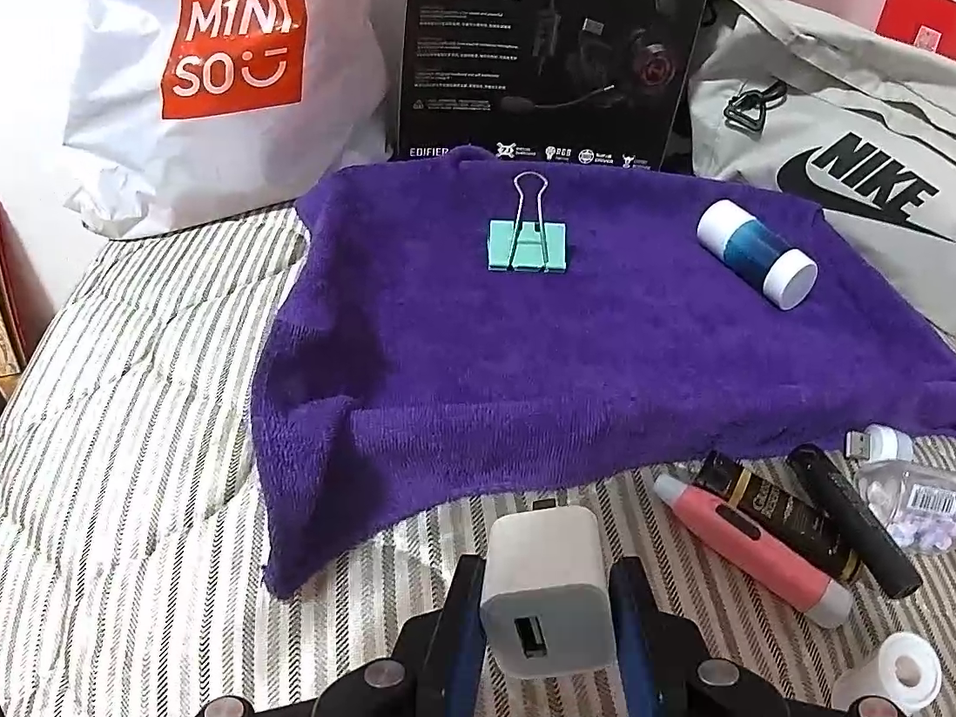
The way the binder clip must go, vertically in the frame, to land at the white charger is down.
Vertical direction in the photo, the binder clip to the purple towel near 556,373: down.
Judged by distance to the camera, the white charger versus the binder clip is closer.
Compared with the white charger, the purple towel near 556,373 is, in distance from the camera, farther.
